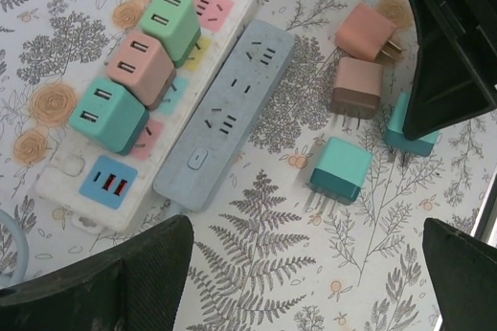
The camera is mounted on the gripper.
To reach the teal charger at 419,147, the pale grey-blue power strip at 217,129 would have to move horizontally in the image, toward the right.
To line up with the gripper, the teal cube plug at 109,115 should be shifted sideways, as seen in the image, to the right.
